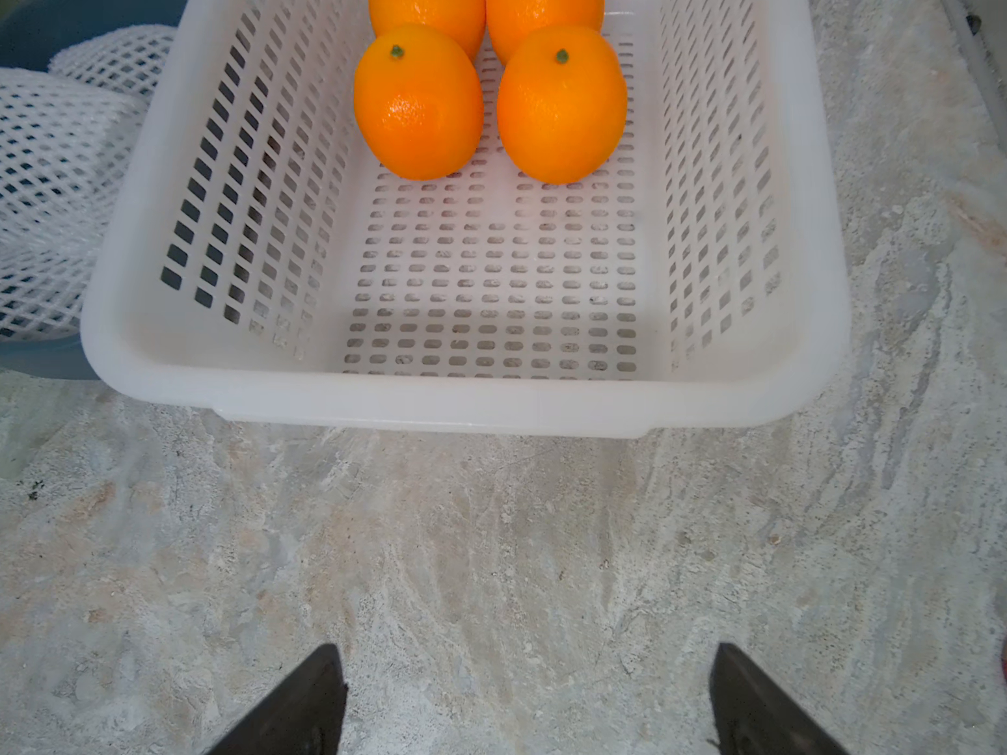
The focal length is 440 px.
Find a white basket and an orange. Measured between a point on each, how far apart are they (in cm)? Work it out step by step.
White basket: at (303, 288), depth ≈ 24.8 cm
Orange: at (416, 79), depth ≈ 23.9 cm
Gap in the image plane ≈ 12.3 cm
Depth gap = 24.8 − 23.9 = 0.9 cm
Distance = √(gap in the image plane² + depth gap²) = √(12.3² + 0.9²) = 12.3 cm
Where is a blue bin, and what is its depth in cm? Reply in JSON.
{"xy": [47, 25], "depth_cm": 28.5}
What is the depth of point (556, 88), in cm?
23.3
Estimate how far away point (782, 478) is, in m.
0.229
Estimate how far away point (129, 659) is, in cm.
23.2
